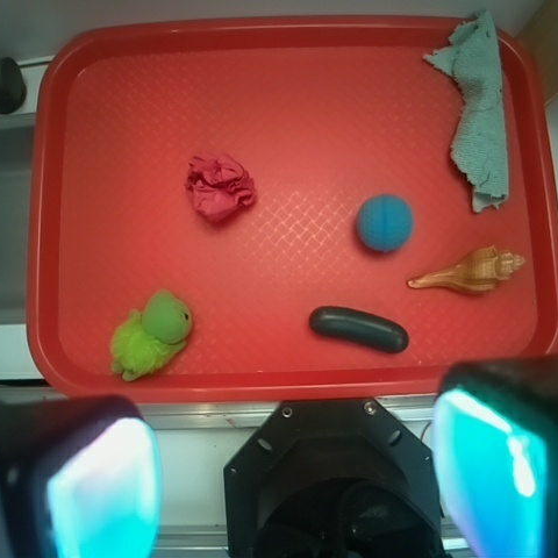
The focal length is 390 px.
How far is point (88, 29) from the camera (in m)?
0.298
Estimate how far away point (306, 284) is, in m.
0.296
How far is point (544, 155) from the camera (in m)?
0.297
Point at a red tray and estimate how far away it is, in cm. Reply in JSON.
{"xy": [295, 48], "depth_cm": 31.4}
